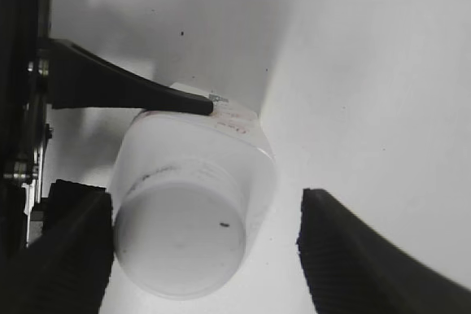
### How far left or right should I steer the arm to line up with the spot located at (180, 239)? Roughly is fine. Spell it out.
Nine millimetres left.

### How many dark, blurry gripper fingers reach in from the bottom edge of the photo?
Two dark gripper fingers reach in from the bottom edge.

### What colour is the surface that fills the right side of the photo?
The surface is a pale grey.

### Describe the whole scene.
A pale, rounded object with a smooth, circular end sits on a plain, light surface near the gripper. A dark, tapered piece reaches in from the left and overlaps the far end of the object. Dark mechanical parts run along the left edge, and blurry gripper parts show at the bottom.

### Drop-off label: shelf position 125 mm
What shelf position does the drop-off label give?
The label gives a shelf position of 125 mm.

